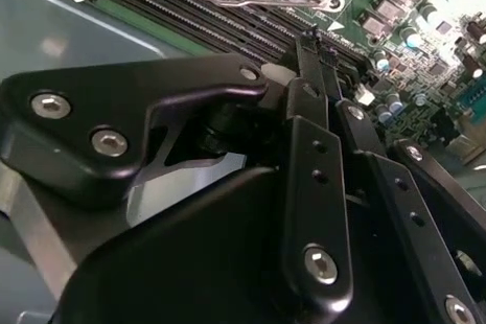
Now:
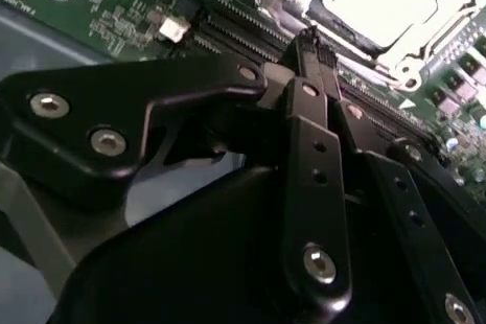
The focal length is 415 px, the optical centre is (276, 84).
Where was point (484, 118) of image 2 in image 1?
[410, 37]
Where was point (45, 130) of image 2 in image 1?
on the gripper
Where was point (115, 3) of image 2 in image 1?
out of view
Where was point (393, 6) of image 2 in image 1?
out of view
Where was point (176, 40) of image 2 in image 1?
out of view
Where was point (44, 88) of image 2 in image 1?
on the gripper
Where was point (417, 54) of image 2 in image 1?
out of view
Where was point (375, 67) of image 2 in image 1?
out of view
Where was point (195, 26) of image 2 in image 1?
out of view
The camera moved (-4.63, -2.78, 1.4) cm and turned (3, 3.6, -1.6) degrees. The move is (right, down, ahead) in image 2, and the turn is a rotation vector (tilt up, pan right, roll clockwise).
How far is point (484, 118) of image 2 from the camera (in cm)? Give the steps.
In image 1: (410, 37)
Lens distortion: small
Without the rotation = (410, 37) rotated by (-3, -3.6, 1.6) degrees = (382, 63)
Shift in x = 382 - 484 = -102 px
Pixels from centre = 382 - 276 = 106 px
Depth = (focal length * move right - pixels from centre * move ahead) / shift = (415 * (-4.63) - 106 * 1.4) / (-102) = (-1921.45 - 148.4) / (-102) = -2069.85 / (-102) = 20.3 cm
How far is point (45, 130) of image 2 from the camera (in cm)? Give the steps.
In image 1: it moves with the camera, so can't triangulate
Depth: about 6.7 cm
